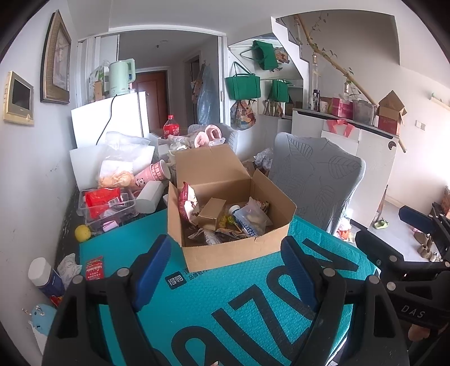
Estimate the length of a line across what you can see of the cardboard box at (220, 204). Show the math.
Physical span: about 27.3 cm
Endpoints: (167, 214), (285, 194)
Span in the image = sqrt((285 - 167)^2 + (214 - 194)^2) = 120 px
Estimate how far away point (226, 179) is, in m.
0.533
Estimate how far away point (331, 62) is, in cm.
128.2
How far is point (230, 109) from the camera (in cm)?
205.8
